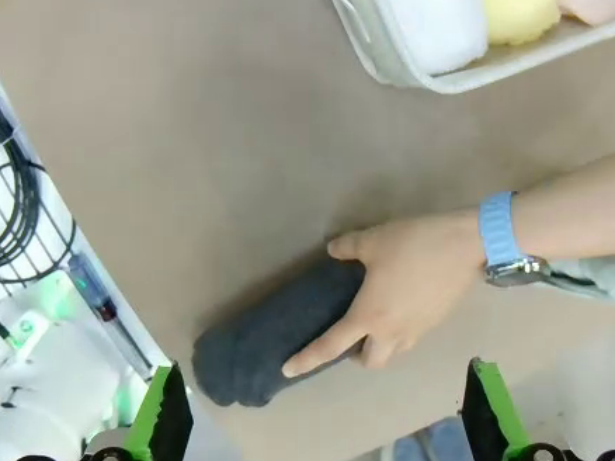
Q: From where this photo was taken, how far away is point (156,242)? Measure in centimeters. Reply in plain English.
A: About 42.0 cm.
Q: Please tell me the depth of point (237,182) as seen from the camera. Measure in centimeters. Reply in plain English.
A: Close to 40.3 cm.
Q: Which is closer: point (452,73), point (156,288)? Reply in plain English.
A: Point (452,73) is the nearer one.
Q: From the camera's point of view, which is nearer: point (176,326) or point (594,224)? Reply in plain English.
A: It's point (594,224).
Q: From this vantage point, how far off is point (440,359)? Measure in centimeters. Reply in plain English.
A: Maybe 47.8 cm.
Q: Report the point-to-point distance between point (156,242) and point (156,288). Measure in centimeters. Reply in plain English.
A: Roughly 4.5 cm in a straight line.
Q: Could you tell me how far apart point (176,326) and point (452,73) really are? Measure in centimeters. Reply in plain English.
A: Just about 32.2 cm.
